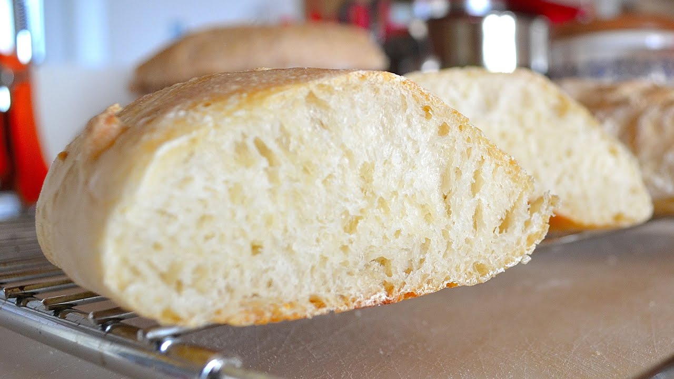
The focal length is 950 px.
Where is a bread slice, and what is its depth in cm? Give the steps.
Location: (283, 198)
Opposite edges: (40, 206), (546, 194)
Apparent size = √((546 − 40)² + (206 − 194)²) = 506 px
Real size ≈ 11.5 cm
Depth = focal length × real size / apparent size = 950 × 11.5 / 506 = 21.6 cm
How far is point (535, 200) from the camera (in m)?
0.257
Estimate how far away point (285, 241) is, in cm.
21.5
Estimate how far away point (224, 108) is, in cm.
20.5
